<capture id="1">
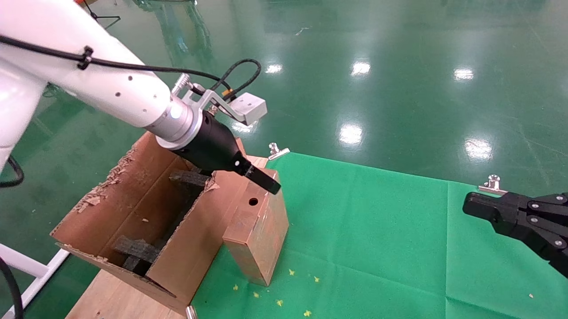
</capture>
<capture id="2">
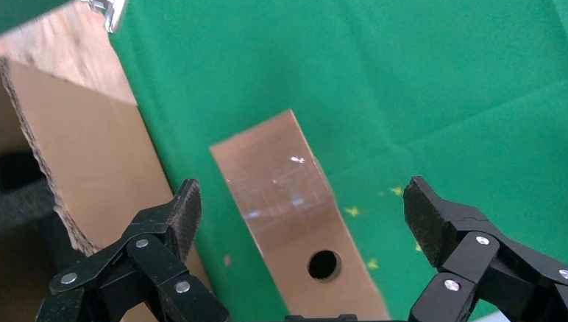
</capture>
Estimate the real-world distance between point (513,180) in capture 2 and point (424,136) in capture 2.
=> 13.8 cm
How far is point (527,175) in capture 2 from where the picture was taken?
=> 42.9 cm
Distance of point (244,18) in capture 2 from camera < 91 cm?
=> yes
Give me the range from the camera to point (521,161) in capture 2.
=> 42.8 cm
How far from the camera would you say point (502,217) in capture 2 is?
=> 43.2 cm
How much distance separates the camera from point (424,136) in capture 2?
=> 41.9 cm
